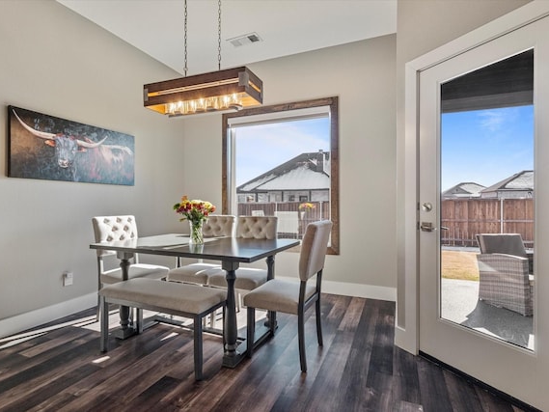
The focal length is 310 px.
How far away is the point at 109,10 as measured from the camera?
305cm

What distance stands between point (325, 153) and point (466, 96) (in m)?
2.06

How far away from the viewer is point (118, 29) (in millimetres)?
3387

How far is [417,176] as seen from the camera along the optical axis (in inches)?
91.2

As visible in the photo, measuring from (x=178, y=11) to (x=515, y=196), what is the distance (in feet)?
10.7

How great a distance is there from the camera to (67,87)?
3.14 meters

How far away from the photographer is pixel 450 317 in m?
2.10

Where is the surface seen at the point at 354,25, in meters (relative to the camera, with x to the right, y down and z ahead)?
(0.86, -1.93, 3.25)

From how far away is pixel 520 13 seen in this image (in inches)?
66.1

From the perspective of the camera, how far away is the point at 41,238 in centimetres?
294

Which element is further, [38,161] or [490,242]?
[38,161]

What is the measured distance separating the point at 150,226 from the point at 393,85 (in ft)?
11.6

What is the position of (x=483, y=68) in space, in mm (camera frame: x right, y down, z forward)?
(1339, -881, 1920)

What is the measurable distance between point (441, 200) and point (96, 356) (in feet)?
9.10

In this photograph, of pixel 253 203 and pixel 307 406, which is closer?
pixel 307 406

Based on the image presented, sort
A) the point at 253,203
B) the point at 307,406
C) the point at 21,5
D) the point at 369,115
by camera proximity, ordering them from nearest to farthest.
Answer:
the point at 307,406, the point at 21,5, the point at 369,115, the point at 253,203

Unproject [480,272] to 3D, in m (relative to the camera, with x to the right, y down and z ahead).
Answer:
(1.34, 0.43, 1.96)

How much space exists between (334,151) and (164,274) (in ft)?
7.99

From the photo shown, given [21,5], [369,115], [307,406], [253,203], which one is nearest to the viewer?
[307,406]

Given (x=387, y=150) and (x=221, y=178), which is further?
(x=221, y=178)

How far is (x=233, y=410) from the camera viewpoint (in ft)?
5.52

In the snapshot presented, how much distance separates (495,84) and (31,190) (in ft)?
12.4

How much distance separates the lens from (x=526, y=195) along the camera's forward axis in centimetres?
171
